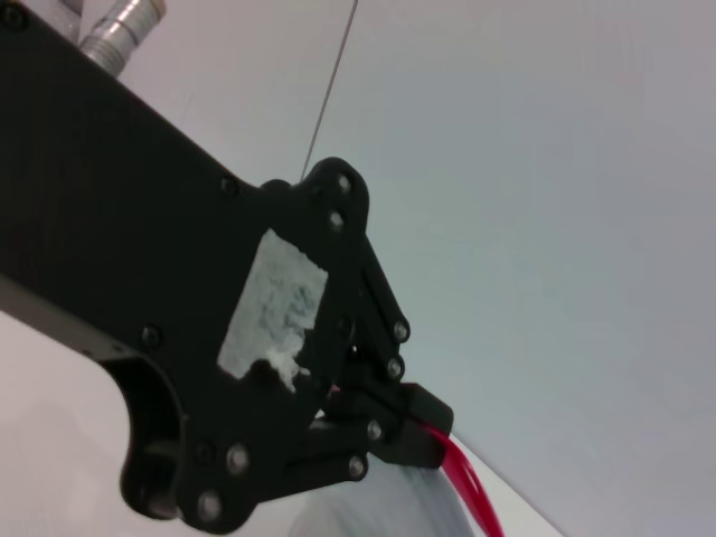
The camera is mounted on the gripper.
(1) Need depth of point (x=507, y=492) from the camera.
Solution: approximately 41.6 centimetres
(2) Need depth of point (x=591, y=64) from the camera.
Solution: approximately 35.1 centimetres
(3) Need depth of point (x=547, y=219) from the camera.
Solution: approximately 38.1 centimetres
